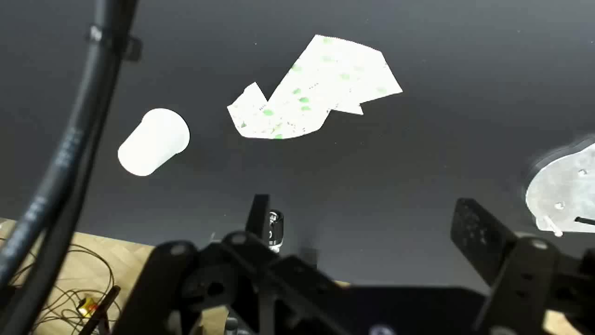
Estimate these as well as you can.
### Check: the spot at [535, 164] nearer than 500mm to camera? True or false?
false

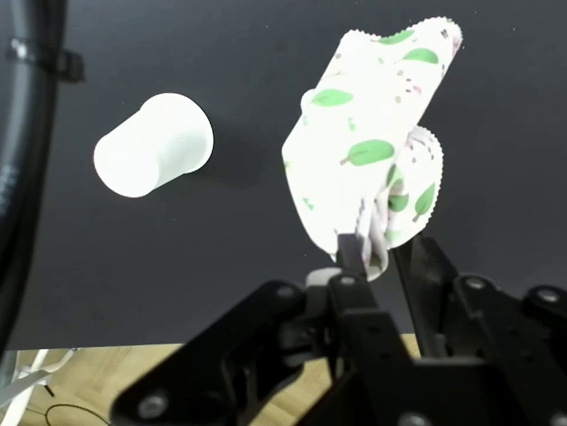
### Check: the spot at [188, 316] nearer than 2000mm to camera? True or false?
true

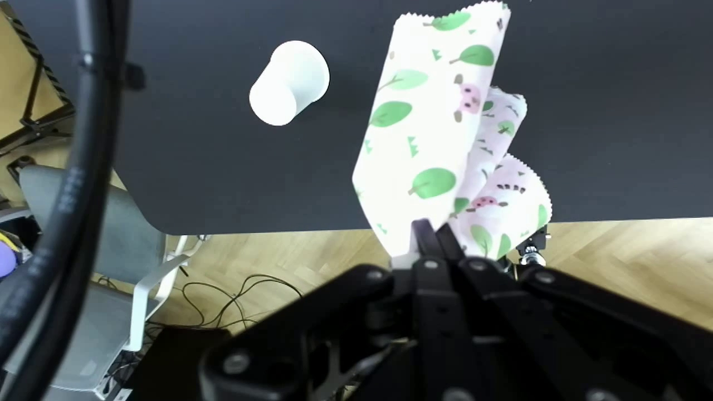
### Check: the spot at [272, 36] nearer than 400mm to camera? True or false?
false

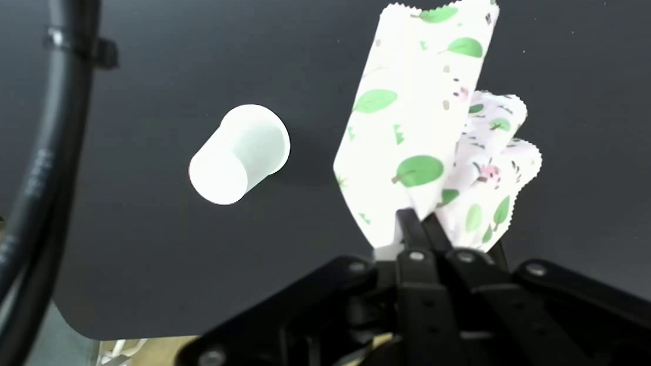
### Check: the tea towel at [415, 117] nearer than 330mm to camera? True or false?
true

